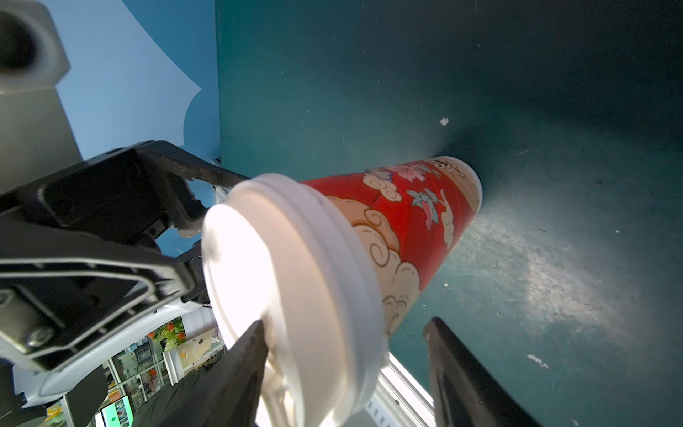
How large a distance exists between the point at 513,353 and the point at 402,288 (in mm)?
178

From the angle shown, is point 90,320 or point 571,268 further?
point 571,268

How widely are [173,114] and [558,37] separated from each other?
0.656 meters

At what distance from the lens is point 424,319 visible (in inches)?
9.87

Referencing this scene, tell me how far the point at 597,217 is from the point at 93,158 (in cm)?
31.2

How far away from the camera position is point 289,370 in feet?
0.239

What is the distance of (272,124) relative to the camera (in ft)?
1.246

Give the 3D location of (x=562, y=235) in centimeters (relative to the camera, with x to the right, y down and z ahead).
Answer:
(15.1, 2.0, 16.2)

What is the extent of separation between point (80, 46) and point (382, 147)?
0.555 meters

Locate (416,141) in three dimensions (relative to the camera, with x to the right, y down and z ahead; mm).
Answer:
(70, -54, 220)

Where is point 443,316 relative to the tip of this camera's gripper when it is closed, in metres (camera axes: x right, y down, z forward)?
(0.100, 0.052, 0.140)

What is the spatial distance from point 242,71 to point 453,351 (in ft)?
1.556

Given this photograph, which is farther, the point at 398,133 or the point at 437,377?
the point at 398,133

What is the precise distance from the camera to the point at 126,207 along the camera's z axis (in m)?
0.150

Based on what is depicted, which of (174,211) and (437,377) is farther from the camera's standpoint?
(174,211)

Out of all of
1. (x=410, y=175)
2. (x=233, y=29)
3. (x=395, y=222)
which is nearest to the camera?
(x=395, y=222)

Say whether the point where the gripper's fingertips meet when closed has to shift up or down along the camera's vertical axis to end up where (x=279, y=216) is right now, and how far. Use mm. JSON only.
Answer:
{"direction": "up", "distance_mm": 47}

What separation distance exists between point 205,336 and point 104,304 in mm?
839

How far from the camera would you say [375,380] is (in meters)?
0.080

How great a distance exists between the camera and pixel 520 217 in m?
0.177

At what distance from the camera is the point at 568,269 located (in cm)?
16.3

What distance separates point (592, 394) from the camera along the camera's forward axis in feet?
0.550

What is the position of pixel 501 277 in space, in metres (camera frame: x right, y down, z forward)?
(0.130, 0.055, 0.193)

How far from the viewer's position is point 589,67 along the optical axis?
0.458ft

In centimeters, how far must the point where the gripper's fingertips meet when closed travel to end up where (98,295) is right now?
11.3

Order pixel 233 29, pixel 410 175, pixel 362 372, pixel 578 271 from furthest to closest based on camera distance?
pixel 233 29, pixel 578 271, pixel 410 175, pixel 362 372

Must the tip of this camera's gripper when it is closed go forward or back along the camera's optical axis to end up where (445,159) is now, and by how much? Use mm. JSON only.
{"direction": "forward", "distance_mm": 94}
